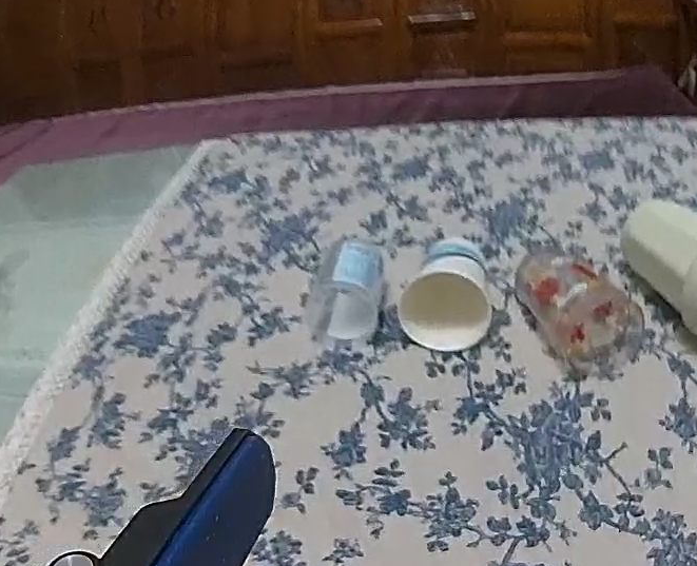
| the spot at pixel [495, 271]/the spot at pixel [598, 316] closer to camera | spot at pixel [598, 316] |
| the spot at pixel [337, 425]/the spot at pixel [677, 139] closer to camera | spot at pixel [337, 425] |
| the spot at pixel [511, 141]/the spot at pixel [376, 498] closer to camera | spot at pixel [376, 498] |
